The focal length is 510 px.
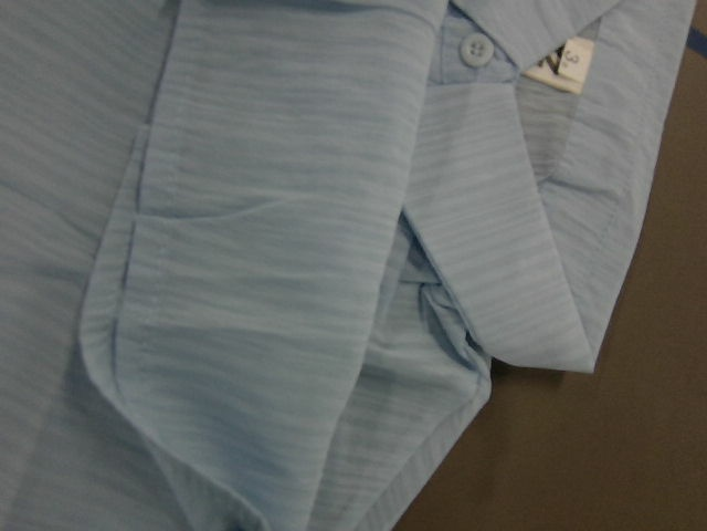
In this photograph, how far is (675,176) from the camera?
205 mm

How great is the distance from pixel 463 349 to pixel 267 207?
0.258 feet

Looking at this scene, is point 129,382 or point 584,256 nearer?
point 129,382

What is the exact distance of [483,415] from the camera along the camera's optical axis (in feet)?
0.566

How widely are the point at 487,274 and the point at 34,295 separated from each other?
13.6 cm

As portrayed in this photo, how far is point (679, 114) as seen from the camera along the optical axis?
0.686 feet

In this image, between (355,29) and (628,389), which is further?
(628,389)

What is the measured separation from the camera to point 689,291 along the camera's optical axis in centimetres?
20.0

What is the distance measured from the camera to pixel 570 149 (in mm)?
190

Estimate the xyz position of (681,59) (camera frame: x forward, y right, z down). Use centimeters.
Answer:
(21.3, 13.7, -8.6)

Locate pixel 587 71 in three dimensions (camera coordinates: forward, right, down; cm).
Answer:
(19.7, 9.0, -7.4)

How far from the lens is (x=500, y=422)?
0.570 feet

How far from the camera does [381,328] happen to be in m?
0.164

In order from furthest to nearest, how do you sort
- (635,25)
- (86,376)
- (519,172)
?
(635,25), (519,172), (86,376)

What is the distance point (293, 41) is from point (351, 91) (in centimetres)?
2.6

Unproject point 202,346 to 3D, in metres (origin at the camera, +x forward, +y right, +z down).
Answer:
(0.143, -0.043, 0.023)

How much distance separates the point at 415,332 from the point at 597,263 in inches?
2.94

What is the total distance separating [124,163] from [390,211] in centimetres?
8.0

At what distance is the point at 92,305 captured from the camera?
141 millimetres

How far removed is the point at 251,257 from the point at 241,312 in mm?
16

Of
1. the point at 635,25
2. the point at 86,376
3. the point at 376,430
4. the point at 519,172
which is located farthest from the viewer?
the point at 635,25

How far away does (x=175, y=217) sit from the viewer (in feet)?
0.488
